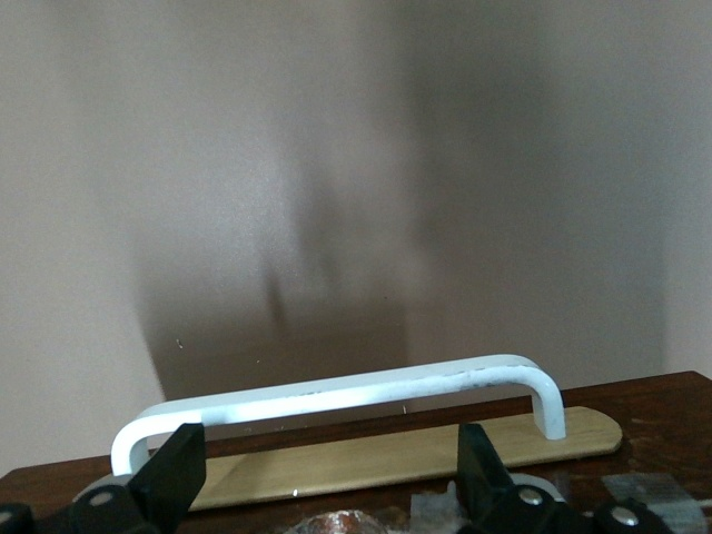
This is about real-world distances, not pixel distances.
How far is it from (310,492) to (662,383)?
0.17m

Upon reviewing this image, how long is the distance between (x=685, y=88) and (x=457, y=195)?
14.9 centimetres

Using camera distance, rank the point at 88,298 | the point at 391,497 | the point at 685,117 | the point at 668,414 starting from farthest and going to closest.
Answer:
1. the point at 88,298
2. the point at 685,117
3. the point at 668,414
4. the point at 391,497

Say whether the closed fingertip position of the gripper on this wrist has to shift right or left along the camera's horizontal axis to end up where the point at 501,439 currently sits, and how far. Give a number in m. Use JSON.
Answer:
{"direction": "right", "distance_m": 0.065}

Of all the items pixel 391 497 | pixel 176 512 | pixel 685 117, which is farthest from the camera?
pixel 685 117

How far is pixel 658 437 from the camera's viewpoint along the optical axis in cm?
16.5

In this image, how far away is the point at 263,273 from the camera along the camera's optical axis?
0.29 m

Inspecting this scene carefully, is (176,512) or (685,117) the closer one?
(176,512)

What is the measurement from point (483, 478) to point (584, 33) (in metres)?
0.26

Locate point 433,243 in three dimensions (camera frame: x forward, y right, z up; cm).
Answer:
(28.1, 4.8, 1.9)

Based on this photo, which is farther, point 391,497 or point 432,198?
point 432,198

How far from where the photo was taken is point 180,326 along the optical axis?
29.5 centimetres

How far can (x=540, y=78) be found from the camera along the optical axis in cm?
25.7

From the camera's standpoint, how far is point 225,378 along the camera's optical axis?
30.4 cm

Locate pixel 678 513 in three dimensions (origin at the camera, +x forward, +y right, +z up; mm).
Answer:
(135, 101, -76)

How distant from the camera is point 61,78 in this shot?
25.8cm

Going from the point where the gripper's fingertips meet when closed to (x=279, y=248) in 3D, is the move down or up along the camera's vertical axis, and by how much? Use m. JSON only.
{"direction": "up", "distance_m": 0.077}

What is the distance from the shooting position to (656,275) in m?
0.28

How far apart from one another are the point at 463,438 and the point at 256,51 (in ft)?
0.78

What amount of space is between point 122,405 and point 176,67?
0.767 feet

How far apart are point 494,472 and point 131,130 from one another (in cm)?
27.1

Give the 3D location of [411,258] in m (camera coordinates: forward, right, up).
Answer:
(0.283, 0.034, 0.009)

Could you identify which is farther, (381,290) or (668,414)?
(381,290)

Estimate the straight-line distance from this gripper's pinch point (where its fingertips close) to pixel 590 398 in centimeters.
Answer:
11.8

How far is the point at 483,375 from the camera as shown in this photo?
0.16m

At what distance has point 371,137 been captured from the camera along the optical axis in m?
0.27

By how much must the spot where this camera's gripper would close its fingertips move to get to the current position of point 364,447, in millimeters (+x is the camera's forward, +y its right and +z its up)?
(8, 12, -8)
